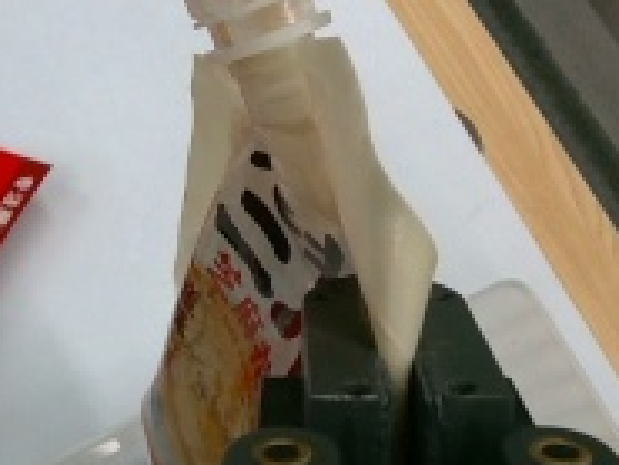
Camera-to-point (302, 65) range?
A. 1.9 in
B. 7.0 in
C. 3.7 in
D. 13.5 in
C.
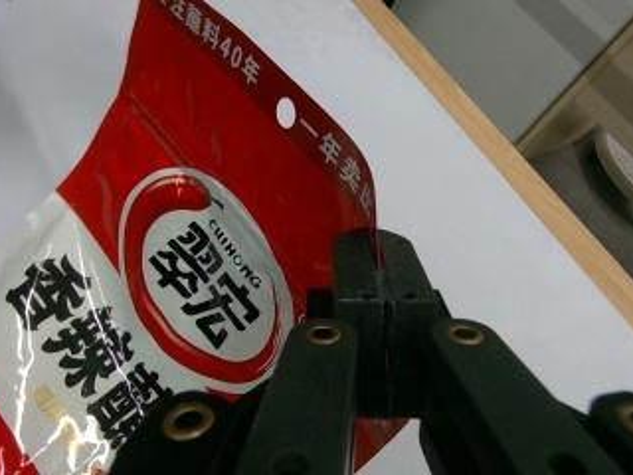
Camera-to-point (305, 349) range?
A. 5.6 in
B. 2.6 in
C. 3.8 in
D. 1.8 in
B.
